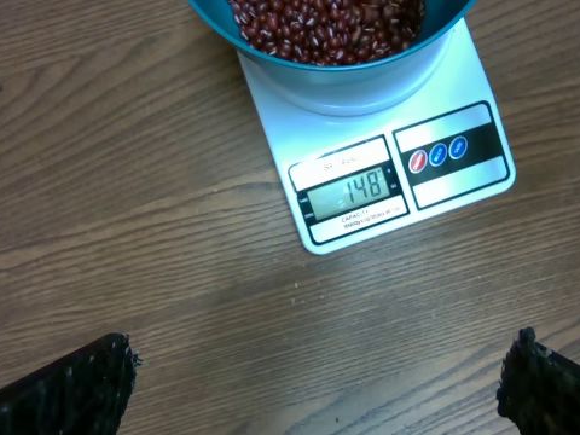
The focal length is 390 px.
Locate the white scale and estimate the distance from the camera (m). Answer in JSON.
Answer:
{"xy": [445, 133], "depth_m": 0.252}

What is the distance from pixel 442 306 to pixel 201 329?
0.169 m

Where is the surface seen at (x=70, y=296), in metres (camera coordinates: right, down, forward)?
(-0.153, 0.056, 0.289)

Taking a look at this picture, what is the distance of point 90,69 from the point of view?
0.298 m

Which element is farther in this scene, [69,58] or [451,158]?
[69,58]

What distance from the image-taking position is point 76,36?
0.987 ft

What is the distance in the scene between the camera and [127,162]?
0.291m

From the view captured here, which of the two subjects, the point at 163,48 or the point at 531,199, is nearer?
the point at 531,199

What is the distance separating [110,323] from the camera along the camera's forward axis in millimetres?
285

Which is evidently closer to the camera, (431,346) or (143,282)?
(431,346)

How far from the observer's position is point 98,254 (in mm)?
289

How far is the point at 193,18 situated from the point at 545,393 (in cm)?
31.0

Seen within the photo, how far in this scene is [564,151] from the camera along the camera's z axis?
10.40 inches

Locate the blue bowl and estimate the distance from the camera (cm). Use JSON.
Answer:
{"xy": [336, 73], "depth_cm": 18.3}

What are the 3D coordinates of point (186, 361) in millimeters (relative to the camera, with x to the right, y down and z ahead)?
(-71, 100, 279)

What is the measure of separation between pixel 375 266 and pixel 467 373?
0.322ft

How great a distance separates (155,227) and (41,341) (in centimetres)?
11.2

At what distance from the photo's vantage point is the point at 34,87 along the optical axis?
0.988 feet

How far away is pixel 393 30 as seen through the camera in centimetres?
22.9
